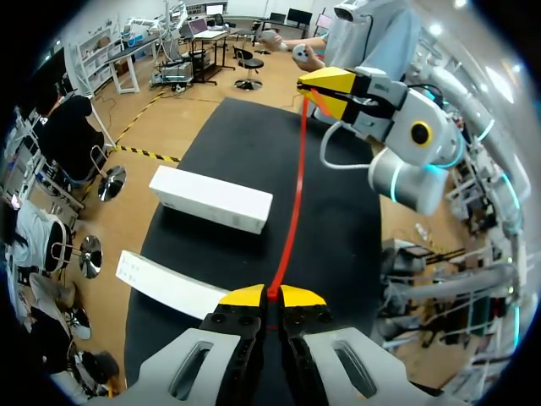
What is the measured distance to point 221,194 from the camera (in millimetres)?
355

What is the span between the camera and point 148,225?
1.10 meters

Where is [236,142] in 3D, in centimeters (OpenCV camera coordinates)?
(-12.6, -22.0, 55.4)

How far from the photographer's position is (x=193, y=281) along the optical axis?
1.041ft

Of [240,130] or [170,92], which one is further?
[170,92]

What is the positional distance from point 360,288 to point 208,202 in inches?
18.27

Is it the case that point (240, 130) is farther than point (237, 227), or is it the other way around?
point (240, 130)

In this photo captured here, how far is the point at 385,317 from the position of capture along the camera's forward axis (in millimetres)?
850

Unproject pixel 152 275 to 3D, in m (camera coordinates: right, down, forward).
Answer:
(-0.228, 0.124, 0.263)

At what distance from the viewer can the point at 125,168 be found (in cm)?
122.4

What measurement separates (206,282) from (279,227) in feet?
0.76

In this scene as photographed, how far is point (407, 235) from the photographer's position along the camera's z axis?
59.58 inches

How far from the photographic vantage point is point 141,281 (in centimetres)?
25.2

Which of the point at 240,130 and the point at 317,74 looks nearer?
the point at 317,74

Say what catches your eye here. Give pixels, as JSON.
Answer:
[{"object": "red tape", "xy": [293, 207]}]

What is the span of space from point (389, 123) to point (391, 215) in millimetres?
1780

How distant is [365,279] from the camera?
0.45 m

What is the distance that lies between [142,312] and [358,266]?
2.004 ft
